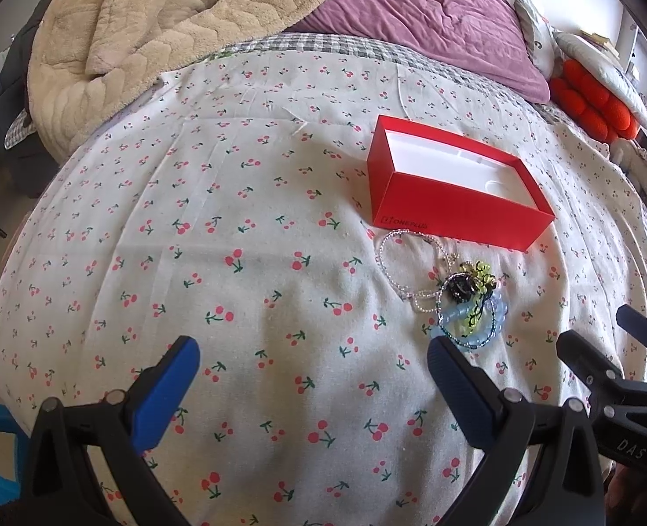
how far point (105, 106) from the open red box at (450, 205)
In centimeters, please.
56.3
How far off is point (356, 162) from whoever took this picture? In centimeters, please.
26.1
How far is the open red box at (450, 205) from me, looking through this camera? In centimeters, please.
19.1
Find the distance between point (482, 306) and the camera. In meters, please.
0.186
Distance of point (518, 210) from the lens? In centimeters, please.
18.4
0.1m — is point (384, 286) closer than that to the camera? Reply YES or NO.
NO.
